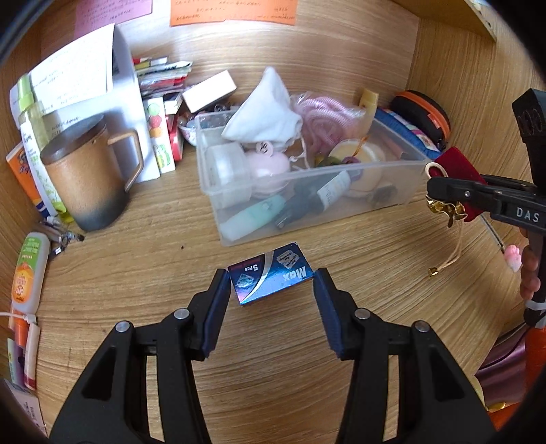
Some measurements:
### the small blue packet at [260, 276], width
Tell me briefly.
Maybe 25 millimetres.

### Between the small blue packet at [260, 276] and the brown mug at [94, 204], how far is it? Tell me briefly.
About 195 millimetres apart.

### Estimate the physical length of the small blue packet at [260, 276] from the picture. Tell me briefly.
It measures roughly 47 millimetres.

